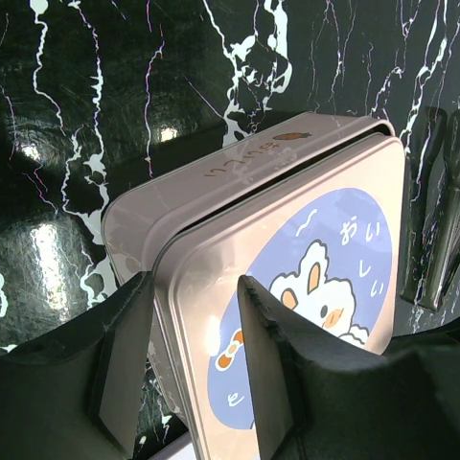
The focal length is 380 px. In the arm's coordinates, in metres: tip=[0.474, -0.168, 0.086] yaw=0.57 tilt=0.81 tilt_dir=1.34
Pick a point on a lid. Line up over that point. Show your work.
Lid: pixel (317, 237)
Spot straight below the gripper: (188, 277)
Error right in the image ≈ 0.082 m
Error up in the image ≈ 0.001 m
Image right, in the arm's axes = (cos(yaw), sin(yaw)) = (cos(0.57), sin(0.57)) = (0.842, 0.540)
Image up, in the arm's axes = (-sin(yaw), cos(yaw)) = (-0.540, 0.842)
Move = error right × image right + error up × image up = 0.082 × (0.842, 0.540) + 0.001 × (-0.540, 0.842) = (0.069, 0.045) m
Target = tip + move = (0.474, -0.168) + (0.069, 0.045) = (0.543, -0.123) m
Distance to move = √(0.069² + 0.045²) = 0.082 m
Already lined up (within 0.02 m)? 0.082 ≥ 0.02, so no
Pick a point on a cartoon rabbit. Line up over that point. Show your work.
Cartoon rabbit: pixel (326, 301)
Spot straight below the gripper: (188, 277)
Error right in the image ≈ 0.106 m
Error up in the image ≈ -0.048 m
Image right, in the arm's axes = (cos(yaw), sin(yaw)) = (cos(0.57), sin(0.57)) = (0.842, 0.540)
Image up, in the arm's axes = (-sin(yaw), cos(yaw)) = (-0.540, 0.842)
Move = error right × image right + error up × image up = 0.106 × (0.842, 0.540) + (-0.048) × (-0.540, 0.842) = (0.115, 0.017) m
Target = tip + move = (0.474, -0.168) + (0.115, 0.017) = (0.589, -0.151) m
Distance to move = √(0.115² + 0.017²) = 0.116 m
Already lined up (within 0.02 m)? 0.116 ≥ 0.02, so no
